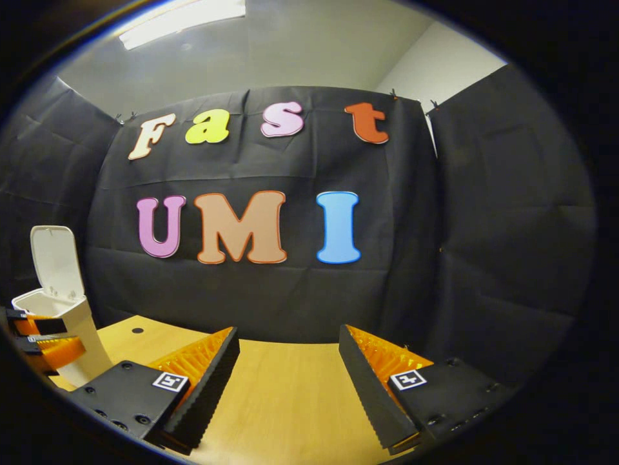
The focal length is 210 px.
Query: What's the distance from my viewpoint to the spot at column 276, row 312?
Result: Looks like 0.741 meters.
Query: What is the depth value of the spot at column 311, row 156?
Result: Roughly 0.813 meters from the viewpoint.
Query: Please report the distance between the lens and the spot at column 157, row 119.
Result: That's 0.835 meters.
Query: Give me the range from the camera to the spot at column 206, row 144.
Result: It's about 0.832 meters away.
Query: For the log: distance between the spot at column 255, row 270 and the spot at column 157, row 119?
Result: About 1.157 meters apart.
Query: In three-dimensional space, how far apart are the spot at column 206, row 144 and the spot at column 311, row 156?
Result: The distance is about 0.493 meters.
